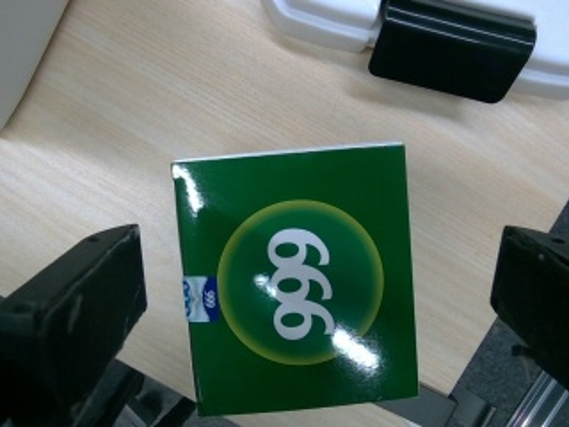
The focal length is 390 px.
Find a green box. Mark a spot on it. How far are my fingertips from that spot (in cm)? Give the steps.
Where the fingertips would meet: at (314, 243), depth: about 11.2 cm
Green box: at (294, 219), depth: about 12.4 cm
Ahead = object depth - fingertip depth = 12.4 - 11.2 = 1.2 cm
Right of the fingertips: about -0.5 cm
Down from the fingertips: about -0.7 cm
Distance = sqrt(ahead^2 + right^2 + down^2) = sqrt(1.2^2 + (-0.5)^2 + (-0.7)^2) = 1.5 cm
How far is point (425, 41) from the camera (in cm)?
16.6
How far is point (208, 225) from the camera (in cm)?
12.4
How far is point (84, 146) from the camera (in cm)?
19.5
